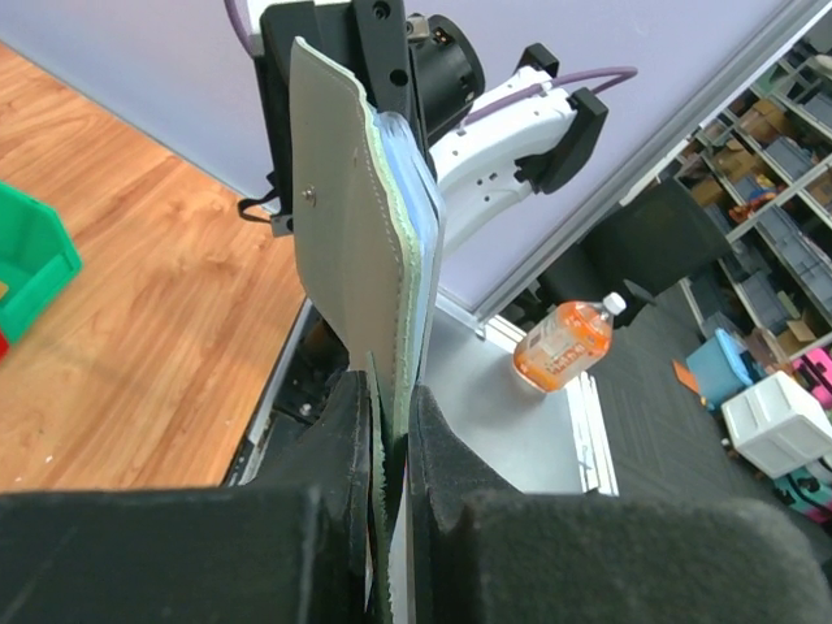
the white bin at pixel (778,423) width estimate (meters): 0.53
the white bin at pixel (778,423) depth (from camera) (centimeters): 320
